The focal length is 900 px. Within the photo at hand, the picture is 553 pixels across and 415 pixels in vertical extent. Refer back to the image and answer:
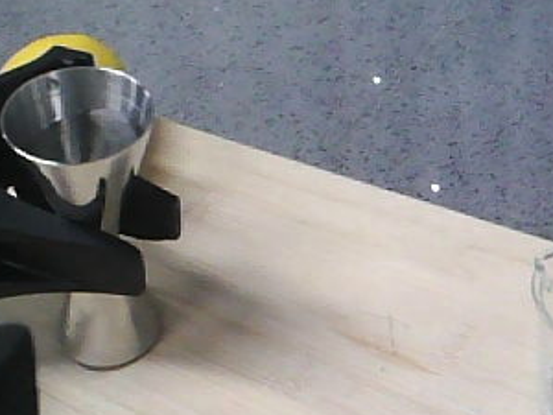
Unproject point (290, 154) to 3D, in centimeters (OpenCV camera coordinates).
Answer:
(0.7, -2.9, 48.2)

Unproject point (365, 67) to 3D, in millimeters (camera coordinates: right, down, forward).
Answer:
(53, -84, 534)

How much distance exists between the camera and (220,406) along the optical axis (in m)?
0.345

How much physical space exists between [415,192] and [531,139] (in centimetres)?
7.1

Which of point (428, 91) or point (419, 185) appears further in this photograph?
point (428, 91)

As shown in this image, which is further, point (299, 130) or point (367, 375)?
point (299, 130)

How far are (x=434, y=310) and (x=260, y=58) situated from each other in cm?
24.9

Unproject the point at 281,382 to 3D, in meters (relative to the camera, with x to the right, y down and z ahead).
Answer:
(0.002, 0.066, 0.349)

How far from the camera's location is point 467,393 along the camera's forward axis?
330mm

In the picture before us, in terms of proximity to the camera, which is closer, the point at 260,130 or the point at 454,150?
the point at 454,150

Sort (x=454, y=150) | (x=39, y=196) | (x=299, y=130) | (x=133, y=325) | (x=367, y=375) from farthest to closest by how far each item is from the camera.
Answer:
(x=299, y=130) > (x=454, y=150) > (x=133, y=325) > (x=367, y=375) > (x=39, y=196)

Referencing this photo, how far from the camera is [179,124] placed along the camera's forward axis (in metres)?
0.486

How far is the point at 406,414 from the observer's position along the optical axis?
1.080ft

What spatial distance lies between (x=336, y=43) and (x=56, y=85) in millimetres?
297

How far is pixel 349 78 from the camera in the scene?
1.728 ft

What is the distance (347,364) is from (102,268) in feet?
0.340

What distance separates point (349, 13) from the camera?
1.913 feet

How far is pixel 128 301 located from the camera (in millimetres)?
367

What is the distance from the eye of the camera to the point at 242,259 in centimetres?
40.2

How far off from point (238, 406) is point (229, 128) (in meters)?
0.203

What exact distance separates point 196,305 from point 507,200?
157mm

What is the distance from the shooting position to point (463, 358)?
34.3 centimetres

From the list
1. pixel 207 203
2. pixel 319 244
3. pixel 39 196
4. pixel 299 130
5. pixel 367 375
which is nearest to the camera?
pixel 39 196
